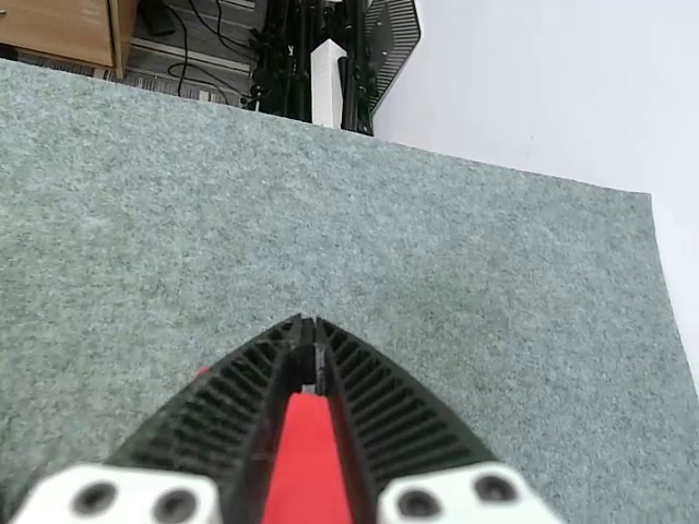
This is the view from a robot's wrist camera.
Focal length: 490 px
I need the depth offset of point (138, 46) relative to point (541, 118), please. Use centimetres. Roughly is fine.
Seen from the camera, point (138, 46) lies further off than point (541, 118) by about 63 cm.

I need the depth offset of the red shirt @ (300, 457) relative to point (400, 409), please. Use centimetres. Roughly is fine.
Seen from the camera, the red shirt @ (300, 457) lies further off than point (400, 409) by about 17 cm.

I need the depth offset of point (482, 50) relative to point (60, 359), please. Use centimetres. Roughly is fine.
Seen from the camera, point (482, 50) lies further off than point (60, 359) by about 47 cm.

